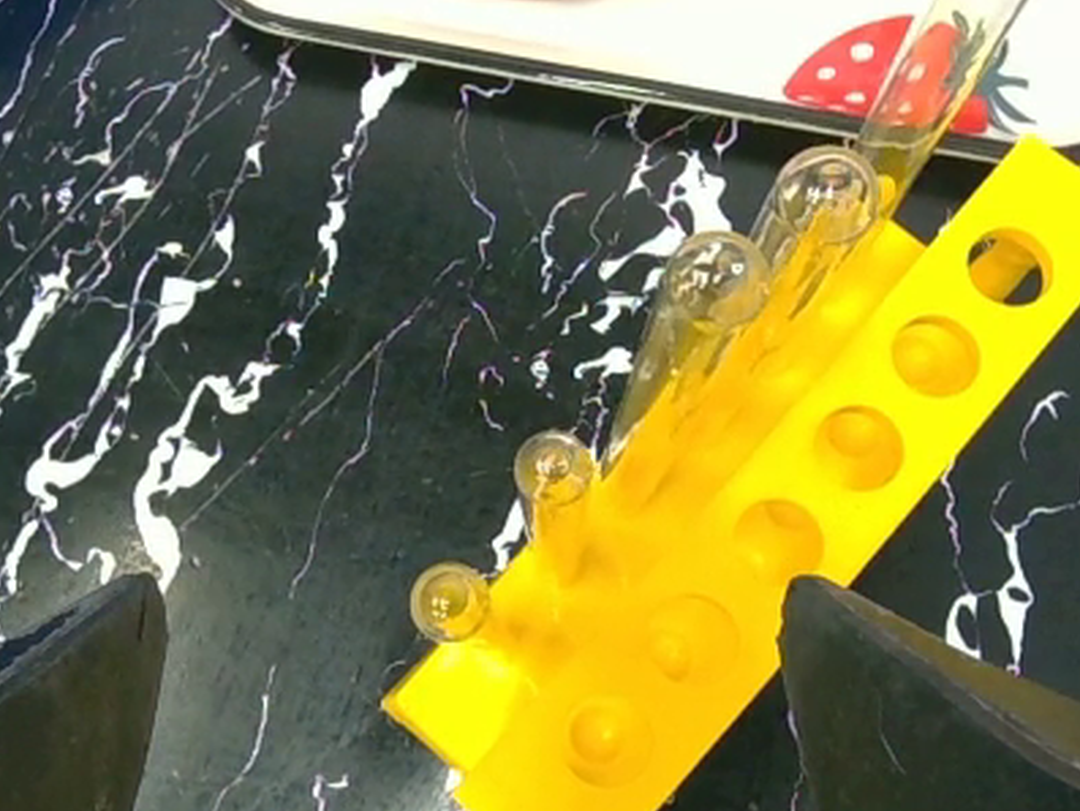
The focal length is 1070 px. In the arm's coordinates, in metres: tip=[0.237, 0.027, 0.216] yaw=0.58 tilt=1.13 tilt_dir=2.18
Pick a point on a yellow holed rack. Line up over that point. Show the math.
Yellow holed rack: pixel (798, 534)
Where the gripper would land: (509, 676)
Gap right in the image ≈ 0.074 m
Gap up in the image ≈ 0.029 m
Image right, in the arm's axes = (cos(yaw), sin(yaw)) = (cos(0.58), sin(0.58)) = (0.836, 0.548)
Image up, in the arm's axes = (-sin(yaw), cos(yaw)) = (-0.548, 0.836)
Move = gap right · image right + gap up · image up = 0.074 · (0.836, 0.548) + 0.029 · (-0.548, 0.836) = (0.046, 0.065) m
New position = tip + move = (0.237, 0.027) + (0.046, 0.065) = (0.283, 0.092) m
Distance to move = √(0.046² + 0.065²) = 0.080 m
Lined up to begin with (within 0.02 m)? 0.080 ≥ 0.02, so no
